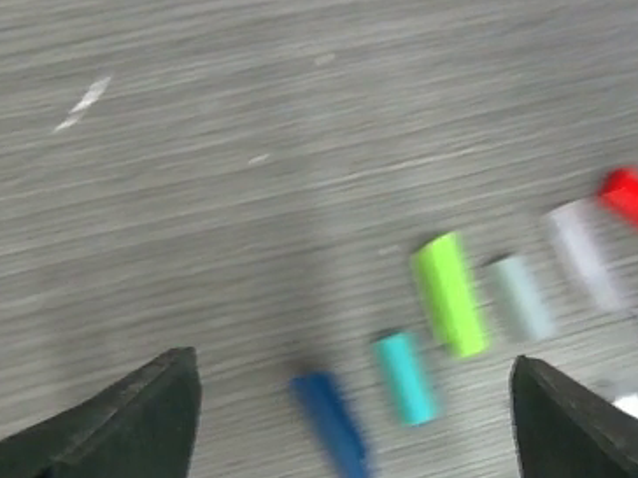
Right now, the red cap at <633, 195> is 5.6 in from the gripper tips.
